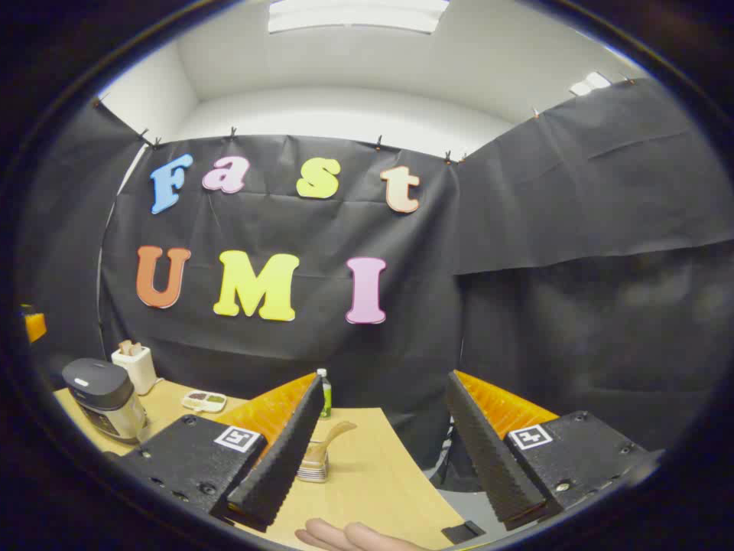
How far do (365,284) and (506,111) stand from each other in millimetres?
2610

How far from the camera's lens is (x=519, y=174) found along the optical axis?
2.463 ft

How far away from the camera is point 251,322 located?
92.6cm

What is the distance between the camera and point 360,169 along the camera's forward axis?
1140mm

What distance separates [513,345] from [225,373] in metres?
1.138

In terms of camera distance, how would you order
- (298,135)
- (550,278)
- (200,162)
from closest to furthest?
(550,278), (200,162), (298,135)

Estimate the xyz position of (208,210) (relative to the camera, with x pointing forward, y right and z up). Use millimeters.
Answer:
(918, -724, 333)

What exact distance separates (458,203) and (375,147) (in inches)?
22.46

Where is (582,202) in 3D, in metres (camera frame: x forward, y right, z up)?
(0.496, 0.644, 0.257)

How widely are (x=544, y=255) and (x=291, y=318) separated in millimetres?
973

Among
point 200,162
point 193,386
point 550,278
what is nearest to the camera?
point 550,278

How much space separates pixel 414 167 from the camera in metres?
1.153

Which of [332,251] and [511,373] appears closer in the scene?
[511,373]

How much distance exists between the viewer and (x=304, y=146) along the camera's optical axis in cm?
110.0

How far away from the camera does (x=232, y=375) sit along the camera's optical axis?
85.2cm

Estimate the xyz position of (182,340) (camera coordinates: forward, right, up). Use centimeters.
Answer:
(80.8, -80.2, -30.7)

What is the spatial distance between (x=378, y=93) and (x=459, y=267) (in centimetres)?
176.2

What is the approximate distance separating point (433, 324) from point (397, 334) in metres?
0.164

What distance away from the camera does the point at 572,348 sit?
50.7cm

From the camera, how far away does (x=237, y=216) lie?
96.3cm

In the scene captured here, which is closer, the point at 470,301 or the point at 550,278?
the point at 550,278

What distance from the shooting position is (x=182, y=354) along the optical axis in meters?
0.795

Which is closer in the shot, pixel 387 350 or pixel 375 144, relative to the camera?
pixel 387 350
